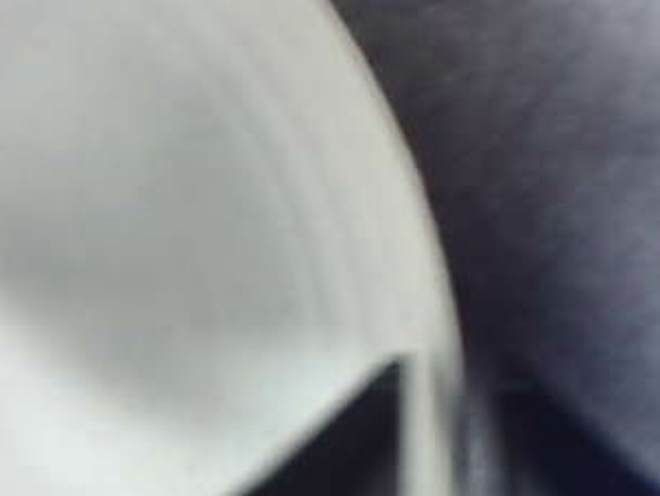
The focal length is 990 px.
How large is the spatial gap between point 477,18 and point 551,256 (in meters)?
0.036

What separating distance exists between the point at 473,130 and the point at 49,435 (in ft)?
0.266

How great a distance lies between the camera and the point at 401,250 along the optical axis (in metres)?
0.138

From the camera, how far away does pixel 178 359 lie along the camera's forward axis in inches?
6.04

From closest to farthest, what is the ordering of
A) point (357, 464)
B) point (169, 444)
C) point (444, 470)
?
point (357, 464) < point (444, 470) < point (169, 444)

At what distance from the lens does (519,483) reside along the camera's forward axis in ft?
0.346

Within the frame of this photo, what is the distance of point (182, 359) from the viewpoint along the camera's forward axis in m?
0.153

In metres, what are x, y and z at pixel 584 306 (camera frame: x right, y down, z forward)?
(0.036, 0.009, 0.140)

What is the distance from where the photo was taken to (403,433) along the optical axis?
0.374ft

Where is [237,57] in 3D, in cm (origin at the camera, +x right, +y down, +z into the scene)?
(-1.3, -2.7, 14.2)

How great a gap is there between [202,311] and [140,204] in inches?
0.72

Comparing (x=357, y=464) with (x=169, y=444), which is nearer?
(x=357, y=464)

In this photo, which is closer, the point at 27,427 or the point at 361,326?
the point at 361,326

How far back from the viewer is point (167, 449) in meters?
0.157

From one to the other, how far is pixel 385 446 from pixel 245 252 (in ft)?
0.159

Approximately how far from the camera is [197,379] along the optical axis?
0.502 feet

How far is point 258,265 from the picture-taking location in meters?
0.147

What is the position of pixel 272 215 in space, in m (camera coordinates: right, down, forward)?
(-0.008, -0.005, 0.145)

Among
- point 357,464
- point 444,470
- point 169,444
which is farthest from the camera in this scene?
point 169,444

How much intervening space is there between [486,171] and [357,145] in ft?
0.062

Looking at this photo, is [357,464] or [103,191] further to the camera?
[103,191]

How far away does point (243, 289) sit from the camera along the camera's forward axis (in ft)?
0.486
